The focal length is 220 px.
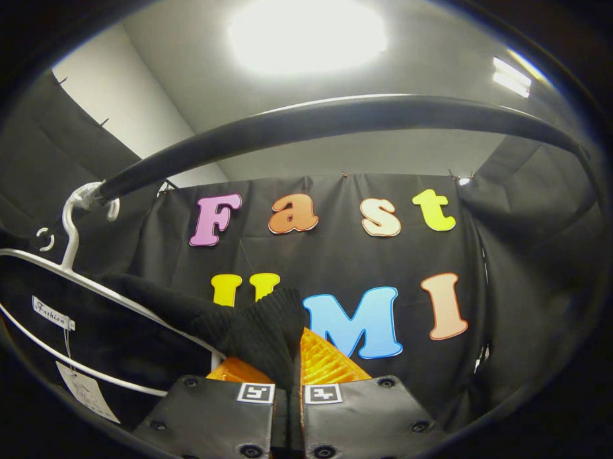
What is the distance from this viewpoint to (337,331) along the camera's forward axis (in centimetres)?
61.4

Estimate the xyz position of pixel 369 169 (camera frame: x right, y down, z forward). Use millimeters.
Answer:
(785, -832, 2437)

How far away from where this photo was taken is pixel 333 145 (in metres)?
2.157

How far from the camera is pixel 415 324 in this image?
0.575 metres

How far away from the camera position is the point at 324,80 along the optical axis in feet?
4.546

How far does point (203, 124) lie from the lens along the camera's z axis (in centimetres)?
186.3

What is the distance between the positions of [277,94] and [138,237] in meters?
1.745

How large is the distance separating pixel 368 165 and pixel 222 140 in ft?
8.454

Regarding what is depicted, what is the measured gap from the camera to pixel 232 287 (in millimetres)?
754

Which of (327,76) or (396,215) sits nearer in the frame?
(396,215)

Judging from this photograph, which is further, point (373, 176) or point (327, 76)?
point (327, 76)

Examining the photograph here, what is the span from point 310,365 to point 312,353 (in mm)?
11

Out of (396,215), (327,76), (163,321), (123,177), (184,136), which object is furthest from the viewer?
(184,136)

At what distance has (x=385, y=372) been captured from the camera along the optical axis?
491mm

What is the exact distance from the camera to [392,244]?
779mm

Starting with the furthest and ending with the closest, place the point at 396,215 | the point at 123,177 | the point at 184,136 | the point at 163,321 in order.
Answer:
1. the point at 184,136
2. the point at 396,215
3. the point at 163,321
4. the point at 123,177

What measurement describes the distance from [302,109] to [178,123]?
98.32 inches

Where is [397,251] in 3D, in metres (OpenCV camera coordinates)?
(0.350, 0.094, 0.758)

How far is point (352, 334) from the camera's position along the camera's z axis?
601mm

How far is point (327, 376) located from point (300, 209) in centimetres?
92.1

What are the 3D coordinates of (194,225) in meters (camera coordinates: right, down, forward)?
(-0.576, -0.024, 0.984)

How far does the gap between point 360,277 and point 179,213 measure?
1011 millimetres

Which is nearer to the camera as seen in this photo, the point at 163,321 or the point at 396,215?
the point at 163,321
